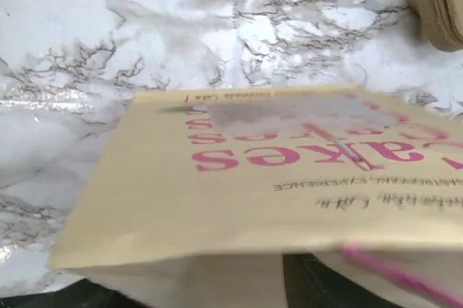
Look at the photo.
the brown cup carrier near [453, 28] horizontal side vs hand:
right
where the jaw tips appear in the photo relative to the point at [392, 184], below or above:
below
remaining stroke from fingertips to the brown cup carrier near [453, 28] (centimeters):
30.8
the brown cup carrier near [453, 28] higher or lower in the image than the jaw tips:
higher
